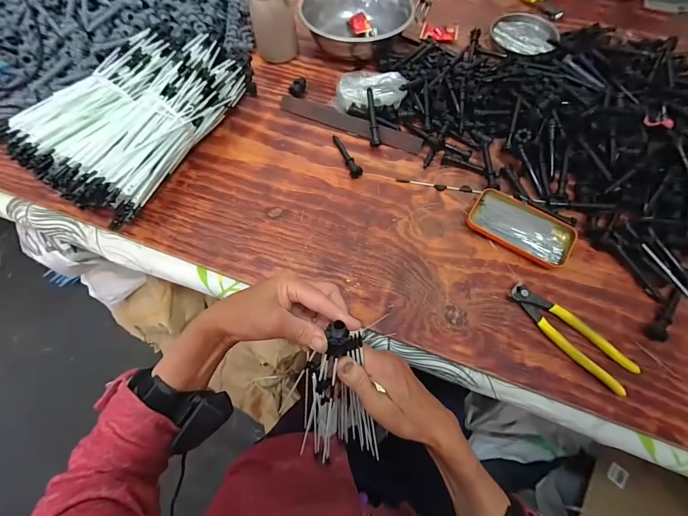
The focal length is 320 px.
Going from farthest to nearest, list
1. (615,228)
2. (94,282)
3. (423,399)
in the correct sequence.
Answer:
(94,282) → (615,228) → (423,399)

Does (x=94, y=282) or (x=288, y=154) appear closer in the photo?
(x=288, y=154)

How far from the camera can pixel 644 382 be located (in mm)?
411

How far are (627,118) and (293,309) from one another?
64.7 centimetres

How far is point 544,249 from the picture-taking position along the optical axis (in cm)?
48.1

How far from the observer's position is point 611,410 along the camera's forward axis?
1.309ft

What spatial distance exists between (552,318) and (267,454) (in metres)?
0.48

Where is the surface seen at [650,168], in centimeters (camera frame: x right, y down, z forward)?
(49.1, -14.4, 52.1)

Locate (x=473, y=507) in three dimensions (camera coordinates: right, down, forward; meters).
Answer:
(0.131, 0.253, 0.329)

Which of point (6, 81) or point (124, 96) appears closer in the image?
point (124, 96)

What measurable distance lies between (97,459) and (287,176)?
42.4cm

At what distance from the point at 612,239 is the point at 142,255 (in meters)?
0.71

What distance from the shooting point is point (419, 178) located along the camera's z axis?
540mm

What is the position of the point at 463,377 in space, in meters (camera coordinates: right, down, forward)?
(0.158, 0.157, 0.427)

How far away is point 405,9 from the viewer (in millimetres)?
649

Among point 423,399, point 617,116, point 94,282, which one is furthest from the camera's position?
point 94,282

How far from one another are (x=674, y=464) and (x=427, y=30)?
835mm

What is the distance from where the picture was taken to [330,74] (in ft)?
2.17

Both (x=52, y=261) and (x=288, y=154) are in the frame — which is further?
(x=52, y=261)

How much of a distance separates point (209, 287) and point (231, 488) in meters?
0.30

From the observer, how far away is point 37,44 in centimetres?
62.9

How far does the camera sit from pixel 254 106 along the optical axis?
2.011ft

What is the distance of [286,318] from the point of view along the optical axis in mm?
323
